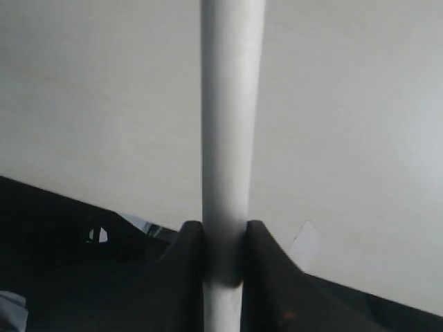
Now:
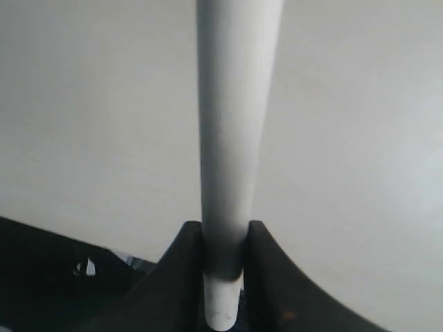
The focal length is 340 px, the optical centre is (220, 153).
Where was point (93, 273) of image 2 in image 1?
[105, 240]
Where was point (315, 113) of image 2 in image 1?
[352, 63]
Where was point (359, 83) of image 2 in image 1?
[405, 26]
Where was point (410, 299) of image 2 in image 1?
out of view
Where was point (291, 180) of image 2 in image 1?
[322, 142]
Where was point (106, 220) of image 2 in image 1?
[119, 186]
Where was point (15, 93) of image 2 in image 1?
[19, 41]
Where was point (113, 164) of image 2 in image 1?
[126, 124]
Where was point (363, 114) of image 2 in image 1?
[408, 64]
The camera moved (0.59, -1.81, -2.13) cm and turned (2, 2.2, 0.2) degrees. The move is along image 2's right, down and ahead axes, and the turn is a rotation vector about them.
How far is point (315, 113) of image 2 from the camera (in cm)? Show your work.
Same point in image 1: (352, 63)
Lens distortion: small
Corrected for the turn = (352, 63) rotated by (-2, -2.2, -0.2) degrees = (336, 76)
Disparity in y = 76 - 113 = -37 px
Pixels from centre = 76 - 153 = -77 px
Depth = (focal length * move down - pixels from centre * move ahead) / disparity = (340 * (-1.81) - (-77) * (-2.13)) / (-37) = (-615.4 - 164.01) / (-37) = -779.41 / (-37) = 21.1 cm
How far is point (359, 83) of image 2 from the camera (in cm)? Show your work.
Same point in image 1: (405, 26)
Lens distortion: small
Corrected for the turn = (405, 26) rotated by (-2, -2.2, -0.2) degrees = (386, 41)
Disparity in y = 41 - 83 = -42 px
Pixels from centre = 41 - 153 = -112 px
Depth = (focal length * move down - pixels from centre * move ahead) / disparity = (340 * (-1.81) - (-112) * (-2.13)) / (-42) = (-615.4 - 238.56) / (-42) = -853.96 / (-42) = 20.3 cm
